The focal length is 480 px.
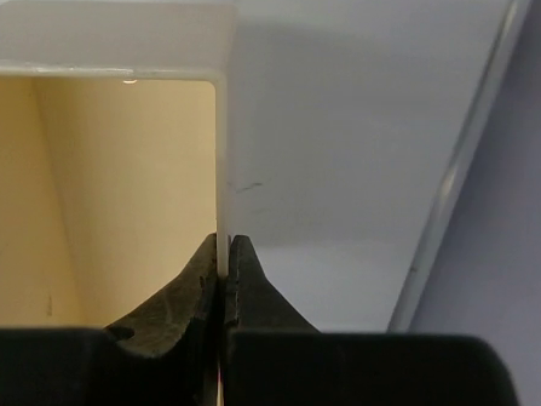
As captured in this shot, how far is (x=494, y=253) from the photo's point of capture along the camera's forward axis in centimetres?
30.7

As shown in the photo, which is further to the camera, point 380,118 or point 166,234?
point 380,118

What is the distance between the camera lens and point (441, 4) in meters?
0.25

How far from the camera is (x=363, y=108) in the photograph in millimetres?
266

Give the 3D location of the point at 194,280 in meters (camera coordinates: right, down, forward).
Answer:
(-0.016, 0.017, 0.102)

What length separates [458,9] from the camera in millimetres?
251

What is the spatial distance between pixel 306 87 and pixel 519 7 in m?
0.12

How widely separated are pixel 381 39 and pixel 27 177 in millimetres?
188

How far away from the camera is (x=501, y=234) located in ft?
0.99

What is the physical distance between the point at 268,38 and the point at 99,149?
0.12m

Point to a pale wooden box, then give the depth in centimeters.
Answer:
[91,43], 10.1 centimeters

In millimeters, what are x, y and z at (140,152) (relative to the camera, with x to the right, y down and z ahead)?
(-46, -18, 166)

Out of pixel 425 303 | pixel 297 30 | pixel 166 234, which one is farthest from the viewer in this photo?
pixel 425 303

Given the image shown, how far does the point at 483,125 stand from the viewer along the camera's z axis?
0.29 m

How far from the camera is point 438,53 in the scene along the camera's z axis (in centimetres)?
26.0

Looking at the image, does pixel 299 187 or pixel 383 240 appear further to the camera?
pixel 383 240

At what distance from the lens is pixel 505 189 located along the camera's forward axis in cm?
30.2

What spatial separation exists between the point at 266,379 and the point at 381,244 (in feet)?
0.94
